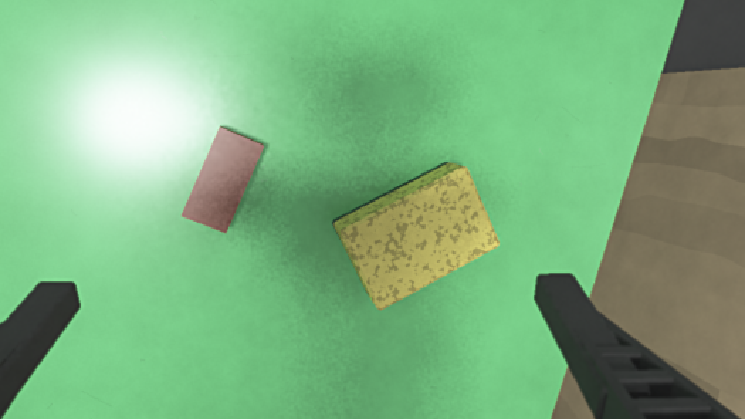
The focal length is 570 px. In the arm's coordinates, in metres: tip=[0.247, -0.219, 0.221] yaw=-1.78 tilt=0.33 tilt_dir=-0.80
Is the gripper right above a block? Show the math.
Block: at (223, 179)
Where the gripper would land: (264, 170)
Error right in the picture ≈ -0.024 m
Error up in the picture ≈ -0.002 m
Picture right, in the arm's axes = (cos(yaw), sin(yaw)) = (cos(-1.78), sin(-1.78)) = (-0.208, -0.978)
Picture up, in the arm's axes = (-sin(yaw), cos(yaw)) = (0.978, -0.208)
Move = error right · picture right + error up · picture up = -0.024 · (-0.208, -0.978) + (-0.002) · (0.978, -0.208) = (0.003, 0.024) m
New position = tip + move = (0.247, -0.219) + (0.003, 0.024) = (0.250, -0.195) m
Length of the move = √(0.003² + 0.024²) = 0.024 m
Lined up (within 0.02 m)? 0.024 ≥ 0.02, so no
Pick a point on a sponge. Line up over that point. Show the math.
Sponge: at (416, 233)
Where the gripper would land: (264, 170)
Error right in the picture ≈ 0.090 m
Error up in the picture ≈ -0.038 m
Picture right, in the arm's axes = (cos(yaw), sin(yaw)) = (cos(-1.78), sin(-1.78)) = (-0.208, -0.978)
Picture up, in the arm's axes = (-sin(yaw), cos(yaw)) = (0.978, -0.208)
Move = error right · picture right + error up · picture up = 0.090 · (-0.208, -0.978) + (-0.038) · (0.978, -0.208) = (-0.056, -0.080) m
New position = tip + move = (0.247, -0.219) + (-0.056, -0.080) = (0.191, -0.299) m
Length of the move = √((-0.056)² + (-0.080)²) = 0.098 m
Lined up before the move (within 0.02 m)? 0.098 ≥ 0.02, so no
